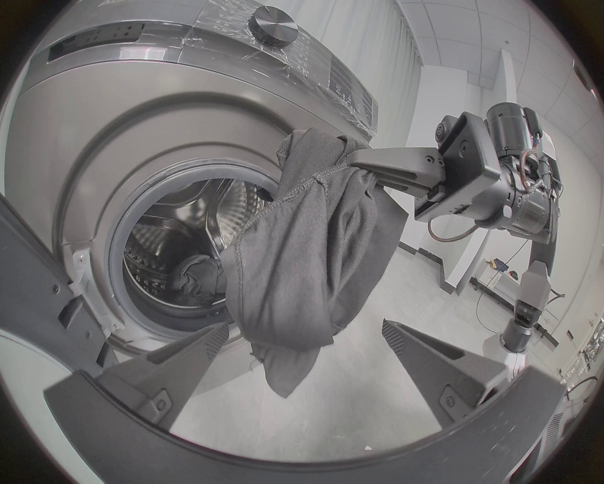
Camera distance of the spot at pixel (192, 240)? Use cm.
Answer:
around 44.9 cm
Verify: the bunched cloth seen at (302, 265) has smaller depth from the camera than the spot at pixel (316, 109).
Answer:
yes
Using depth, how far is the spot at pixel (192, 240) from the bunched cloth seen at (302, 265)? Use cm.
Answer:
around 47.7 cm
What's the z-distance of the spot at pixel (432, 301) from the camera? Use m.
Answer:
around 1.182 m
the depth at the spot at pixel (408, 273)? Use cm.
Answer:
around 156.7 cm
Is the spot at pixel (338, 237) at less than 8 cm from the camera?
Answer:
no
